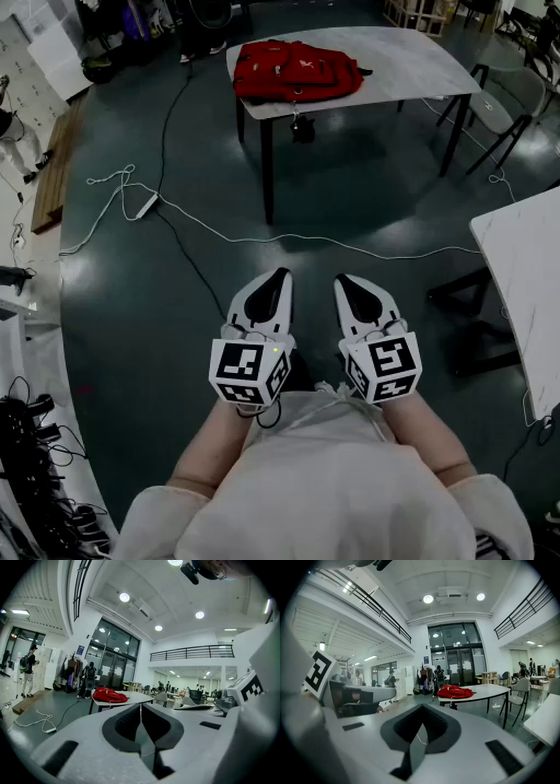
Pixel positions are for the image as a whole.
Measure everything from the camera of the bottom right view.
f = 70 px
Operator: between the spot at pixel (479, 652) and the red bag at (455, 691) which is further from camera
Robot: the spot at pixel (479, 652)
Operator: I want to know how far the spot at pixel (439, 679) is from the camera. (Unit: metres) Roughly is fine.
Robot: approx. 2.6 meters
Operator: Depth order question: does the spot at pixel (457, 664) come after the spot at pixel (437, 673) going away from the camera? Return a boolean.
Robot: true
Operator: How far from the camera would you say the spot at pixel (384, 664) is? (Unit: metres) Roughly is fine.
Robot: approx. 5.1 meters
Operator: Guess how far the spot at pixel (412, 684) is from the lens. (Unit: metres) Roughly is fine.
Robot: approx. 3.7 meters
Operator: Depth of the spot at pixel (413, 655) from the viewer? (Unit: metres) Roughly is fine.
Robot: approx. 4.2 meters
Operator: how far apart the red bag at (455, 691) and the spot at pixel (412, 684)
(Unit: metres) Roughly is fine.
Robot: approx. 3.1 meters
